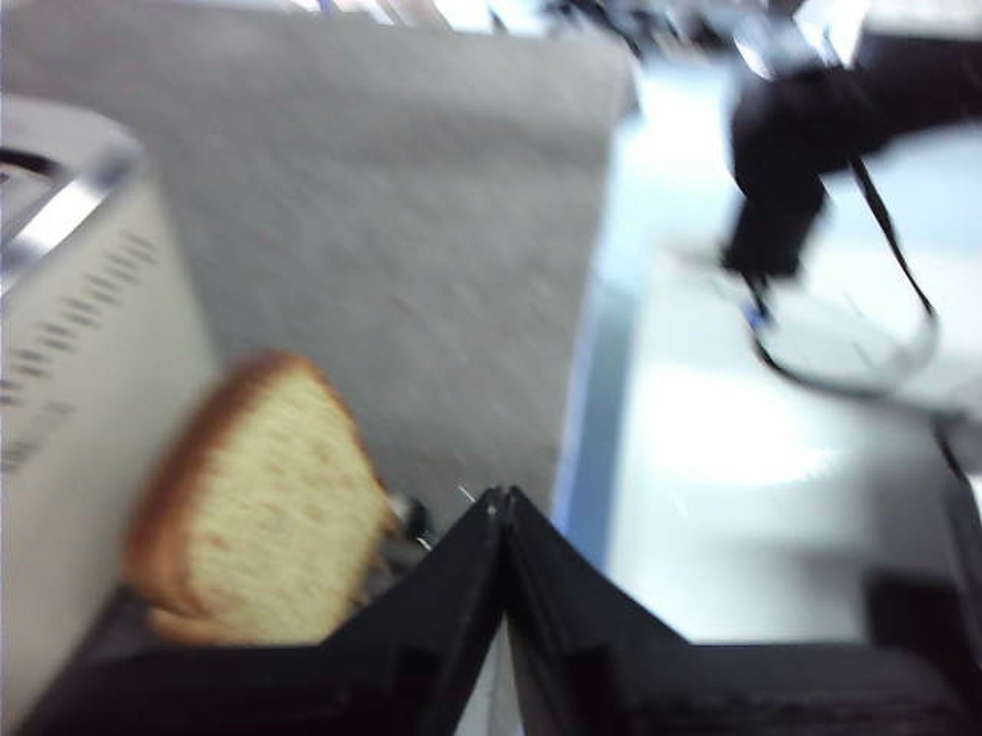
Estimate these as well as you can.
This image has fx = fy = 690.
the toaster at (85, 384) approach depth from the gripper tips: 132 mm
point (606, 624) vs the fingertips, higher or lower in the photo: lower
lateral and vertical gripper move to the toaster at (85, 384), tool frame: 158 mm left; 27 mm down
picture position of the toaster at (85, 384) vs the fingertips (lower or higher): higher
